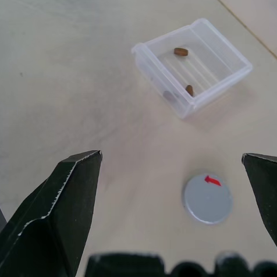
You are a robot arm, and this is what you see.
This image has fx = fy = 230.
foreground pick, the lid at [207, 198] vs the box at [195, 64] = The lid.
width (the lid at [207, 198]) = 4.9 cm.
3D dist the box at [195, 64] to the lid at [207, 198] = 17.6 cm.
